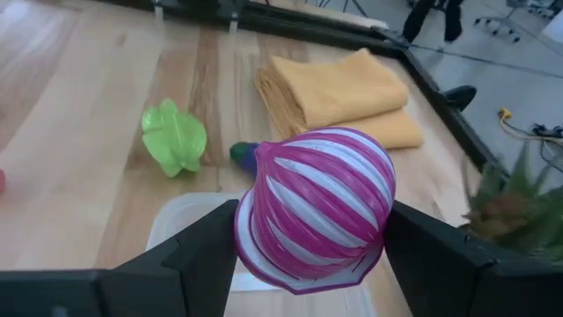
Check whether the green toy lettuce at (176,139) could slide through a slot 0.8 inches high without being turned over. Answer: No.
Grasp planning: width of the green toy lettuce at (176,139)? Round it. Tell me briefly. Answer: Around 2 inches, I'd say.
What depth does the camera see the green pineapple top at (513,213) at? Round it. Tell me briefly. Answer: Somewhere near 7 inches.
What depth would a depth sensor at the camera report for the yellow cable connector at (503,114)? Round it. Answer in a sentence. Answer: The yellow cable connector at (503,114) sits about 100 inches away.
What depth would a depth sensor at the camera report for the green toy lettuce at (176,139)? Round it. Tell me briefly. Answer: 9 inches from the camera.
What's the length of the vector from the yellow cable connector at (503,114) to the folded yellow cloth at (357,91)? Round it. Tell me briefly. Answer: Roughly 115 inches in a straight line.
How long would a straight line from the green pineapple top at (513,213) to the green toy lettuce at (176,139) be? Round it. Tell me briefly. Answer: Roughly 9 inches in a straight line.
